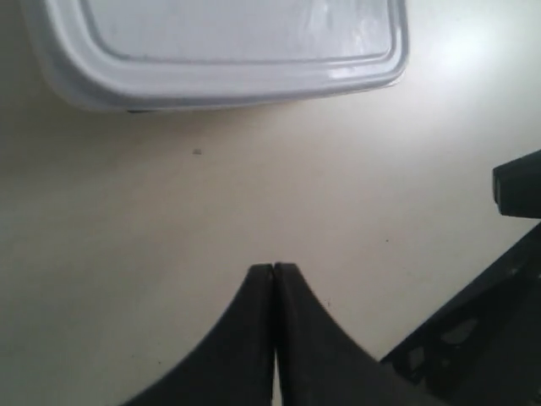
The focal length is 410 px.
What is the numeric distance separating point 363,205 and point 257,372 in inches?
9.58

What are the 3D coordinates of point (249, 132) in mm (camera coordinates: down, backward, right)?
(-31, -248, -12)

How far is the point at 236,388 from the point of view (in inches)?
2.42

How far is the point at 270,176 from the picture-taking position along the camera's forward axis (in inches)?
10.05

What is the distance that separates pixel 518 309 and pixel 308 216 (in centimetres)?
24.9

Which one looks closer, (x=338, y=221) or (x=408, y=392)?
(x=408, y=392)

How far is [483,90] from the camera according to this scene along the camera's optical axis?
0.391 m

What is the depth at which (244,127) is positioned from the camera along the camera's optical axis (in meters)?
0.246

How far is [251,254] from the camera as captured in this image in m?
0.246

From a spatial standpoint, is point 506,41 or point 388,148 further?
point 506,41

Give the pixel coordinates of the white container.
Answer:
[227,43]

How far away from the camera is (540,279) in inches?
15.68

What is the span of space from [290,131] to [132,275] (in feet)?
0.418

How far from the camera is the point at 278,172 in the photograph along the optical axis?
0.849 feet

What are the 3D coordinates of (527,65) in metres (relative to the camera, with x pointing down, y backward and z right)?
(-0.124, -0.439, 0.270)

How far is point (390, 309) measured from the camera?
312mm

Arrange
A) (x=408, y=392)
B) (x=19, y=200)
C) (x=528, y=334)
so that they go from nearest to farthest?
(x=408, y=392)
(x=19, y=200)
(x=528, y=334)

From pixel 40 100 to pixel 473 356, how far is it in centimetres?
37.9
